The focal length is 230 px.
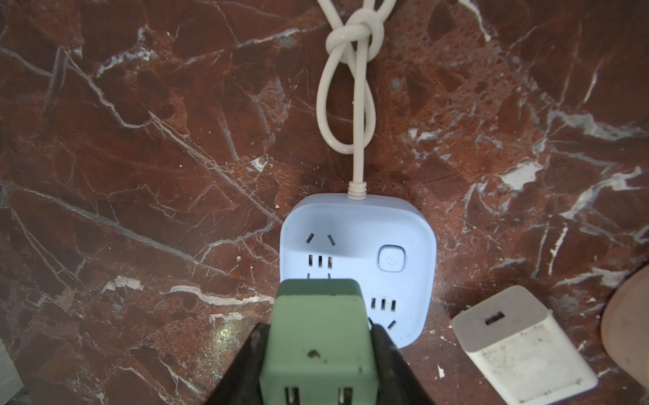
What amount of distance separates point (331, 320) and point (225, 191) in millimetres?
131

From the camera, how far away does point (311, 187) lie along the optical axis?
0.552 feet

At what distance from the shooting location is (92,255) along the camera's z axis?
22.5cm

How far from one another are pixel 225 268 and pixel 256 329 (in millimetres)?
127

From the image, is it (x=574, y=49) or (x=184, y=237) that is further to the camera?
(x=184, y=237)

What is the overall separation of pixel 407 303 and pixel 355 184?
0.261 feet

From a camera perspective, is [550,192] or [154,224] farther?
[154,224]

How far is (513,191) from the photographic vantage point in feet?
0.48

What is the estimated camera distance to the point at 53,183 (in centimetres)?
20.9

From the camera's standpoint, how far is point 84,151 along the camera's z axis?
19.4cm

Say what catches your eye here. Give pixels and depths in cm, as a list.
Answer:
- green plug (316,312): 9.4 cm

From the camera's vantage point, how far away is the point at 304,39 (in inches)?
5.65

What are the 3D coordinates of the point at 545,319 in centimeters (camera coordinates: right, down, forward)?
(13.5, 6.3, 13.4)

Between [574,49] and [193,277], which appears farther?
[193,277]

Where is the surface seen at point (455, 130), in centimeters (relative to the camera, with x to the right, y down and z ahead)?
(8.7, -4.3, 14.3)

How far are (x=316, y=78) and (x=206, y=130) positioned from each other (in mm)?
89

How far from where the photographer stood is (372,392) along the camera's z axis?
7.3 cm

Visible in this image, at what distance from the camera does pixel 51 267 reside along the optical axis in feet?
0.79
